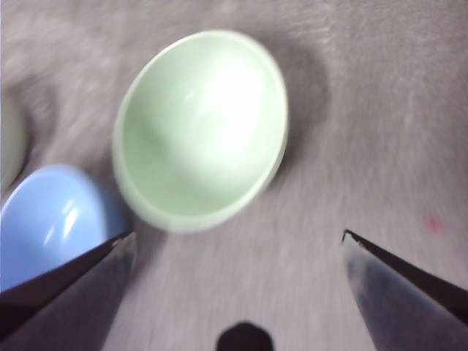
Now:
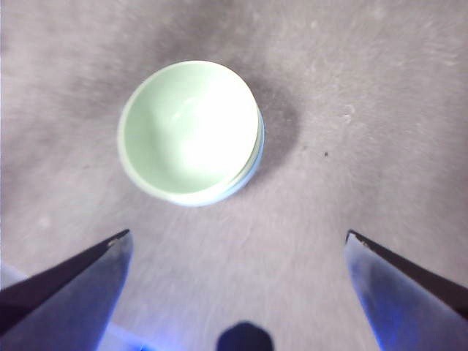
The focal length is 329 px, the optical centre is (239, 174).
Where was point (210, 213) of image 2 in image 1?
hidden
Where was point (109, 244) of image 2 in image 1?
on the gripper
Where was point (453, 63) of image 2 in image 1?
[326, 40]
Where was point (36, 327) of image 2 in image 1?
on the gripper
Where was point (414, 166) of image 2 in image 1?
[314, 197]
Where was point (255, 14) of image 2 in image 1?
[103, 63]
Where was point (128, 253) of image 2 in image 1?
on the gripper
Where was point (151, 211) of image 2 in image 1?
hidden
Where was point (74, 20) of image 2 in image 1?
out of view
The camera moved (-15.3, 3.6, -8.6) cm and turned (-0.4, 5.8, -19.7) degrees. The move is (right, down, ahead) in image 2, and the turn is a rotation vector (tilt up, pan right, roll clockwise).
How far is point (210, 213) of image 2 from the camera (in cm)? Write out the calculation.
Match in image 1: hidden, so can't triangulate
Estimated depth ~ 37.2 cm
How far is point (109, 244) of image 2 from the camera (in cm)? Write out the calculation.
Match in image 1: it moves with the camera, so can't triangulate
Estimated depth ~ 9.6 cm
